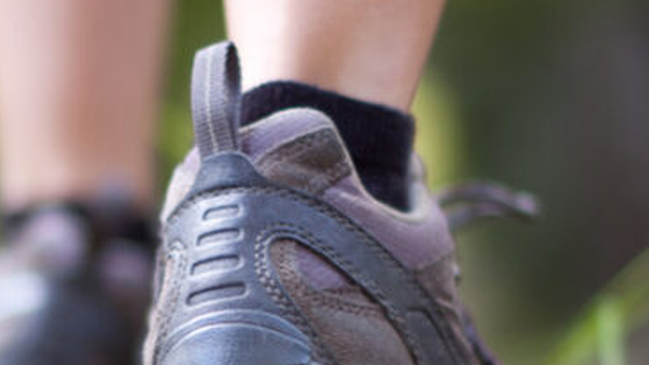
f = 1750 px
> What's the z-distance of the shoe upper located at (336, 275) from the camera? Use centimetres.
54.7 centimeters
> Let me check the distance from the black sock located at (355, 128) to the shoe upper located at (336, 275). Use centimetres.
5.4 centimeters
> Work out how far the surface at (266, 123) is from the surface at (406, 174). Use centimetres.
7.1 centimeters
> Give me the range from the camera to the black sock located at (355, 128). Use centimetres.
56.8 centimeters
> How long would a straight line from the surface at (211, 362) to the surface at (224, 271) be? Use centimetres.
3.1 centimeters
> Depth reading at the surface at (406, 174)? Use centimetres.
59.9 centimeters
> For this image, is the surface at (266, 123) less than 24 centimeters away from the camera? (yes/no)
No
